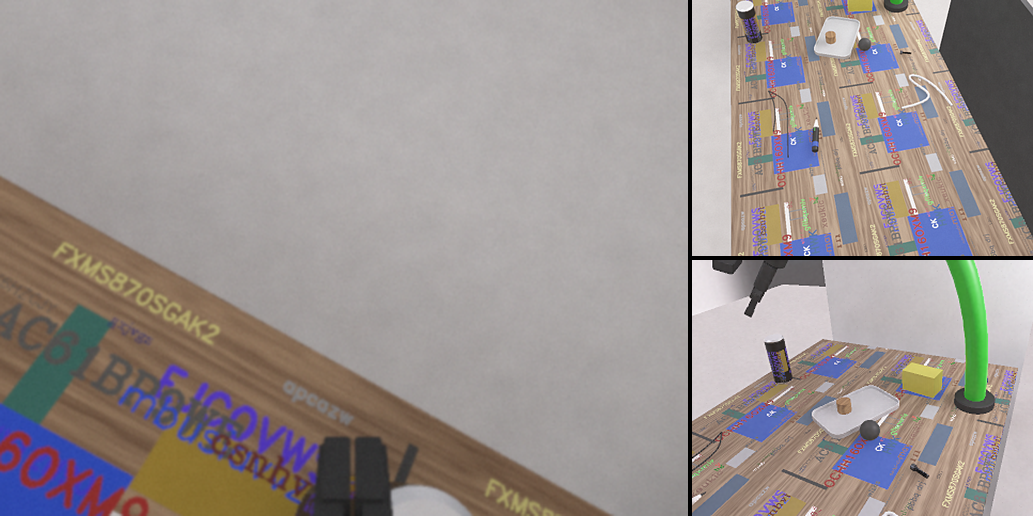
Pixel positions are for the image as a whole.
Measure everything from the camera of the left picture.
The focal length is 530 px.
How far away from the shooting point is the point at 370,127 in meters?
1.47

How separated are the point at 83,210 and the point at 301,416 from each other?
1.09m

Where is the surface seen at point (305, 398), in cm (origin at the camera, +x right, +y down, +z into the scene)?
(-2.3, 8.4, 31.9)

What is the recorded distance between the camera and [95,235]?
0.33 meters

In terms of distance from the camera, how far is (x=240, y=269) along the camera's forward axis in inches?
49.13

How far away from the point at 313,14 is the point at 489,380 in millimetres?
1154

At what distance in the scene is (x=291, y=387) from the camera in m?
0.32

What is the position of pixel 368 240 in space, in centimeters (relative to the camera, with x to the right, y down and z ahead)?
(6.2, -4.4, 134.6)

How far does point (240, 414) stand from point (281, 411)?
2.4cm

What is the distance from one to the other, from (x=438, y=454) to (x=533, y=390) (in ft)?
3.54

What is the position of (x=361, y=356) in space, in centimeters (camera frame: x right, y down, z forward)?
(4.0, 22.9, 124.0)

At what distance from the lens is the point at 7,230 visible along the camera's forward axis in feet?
1.03

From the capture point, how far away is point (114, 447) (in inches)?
11.38

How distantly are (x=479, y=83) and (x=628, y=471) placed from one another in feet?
3.72

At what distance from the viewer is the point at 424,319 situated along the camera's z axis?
1.30m

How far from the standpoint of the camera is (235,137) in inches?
53.75

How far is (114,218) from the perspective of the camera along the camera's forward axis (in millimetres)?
1225
